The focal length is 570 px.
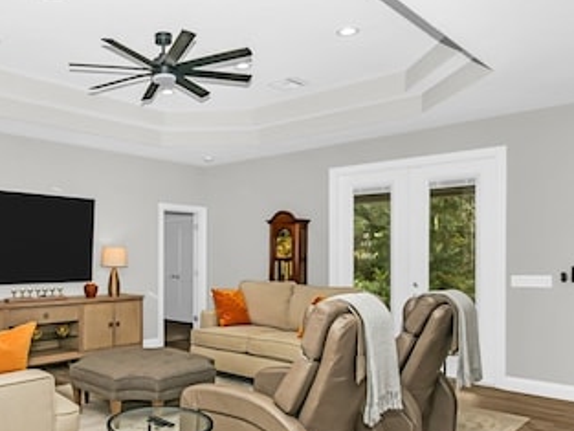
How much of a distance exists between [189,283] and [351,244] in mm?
3842

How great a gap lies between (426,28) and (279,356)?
294 cm

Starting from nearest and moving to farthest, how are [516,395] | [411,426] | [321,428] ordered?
[321,428], [411,426], [516,395]

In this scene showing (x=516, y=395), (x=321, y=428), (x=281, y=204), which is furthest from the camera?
(x=281, y=204)

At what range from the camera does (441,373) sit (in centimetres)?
407

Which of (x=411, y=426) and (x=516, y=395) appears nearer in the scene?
(x=411, y=426)

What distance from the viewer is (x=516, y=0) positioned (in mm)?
3561

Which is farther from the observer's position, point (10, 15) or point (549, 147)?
point (549, 147)

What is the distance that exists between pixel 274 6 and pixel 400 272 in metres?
3.60

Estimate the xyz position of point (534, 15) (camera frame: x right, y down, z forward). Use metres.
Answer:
(1.38, -1.14, 3.78)

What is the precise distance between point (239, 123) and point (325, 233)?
5.61 ft

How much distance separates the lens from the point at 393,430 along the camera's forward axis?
11.7 feet

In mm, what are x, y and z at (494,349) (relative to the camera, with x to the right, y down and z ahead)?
(1962, 1332, 6014)

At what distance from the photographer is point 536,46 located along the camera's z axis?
4.31m

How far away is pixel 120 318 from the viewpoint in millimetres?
6560

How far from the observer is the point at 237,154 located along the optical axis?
7.60 meters

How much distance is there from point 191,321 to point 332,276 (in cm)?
357

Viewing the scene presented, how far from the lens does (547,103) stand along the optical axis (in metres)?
5.78

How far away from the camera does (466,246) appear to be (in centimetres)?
634

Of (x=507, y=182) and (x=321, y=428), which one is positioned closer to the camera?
(x=321, y=428)

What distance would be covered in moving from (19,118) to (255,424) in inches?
165

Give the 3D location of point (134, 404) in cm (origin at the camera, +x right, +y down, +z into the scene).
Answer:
(-124, 154, 440)

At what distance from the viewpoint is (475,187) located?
632 centimetres
